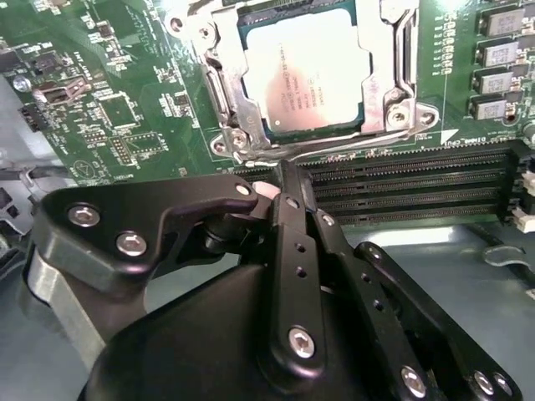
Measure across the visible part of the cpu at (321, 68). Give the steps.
True span ≈ 4.9 cm
Edge pixels: (247, 90), (368, 56)
Span in pixels = √((368 − 247)² + (90 − 56)²) = 126 px
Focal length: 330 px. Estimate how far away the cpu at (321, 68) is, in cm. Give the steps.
Distance = focal length × true span / span in pixels = 330 × 4.9 / 126 = 12.8 cm
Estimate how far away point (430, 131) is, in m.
0.145
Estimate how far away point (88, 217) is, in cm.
7.0
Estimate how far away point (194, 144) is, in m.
0.168
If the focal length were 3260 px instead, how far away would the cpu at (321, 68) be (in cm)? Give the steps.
Distance = focal length × true span / span in pixels = 3260 × 4.9 / 126 = 126.8 cm
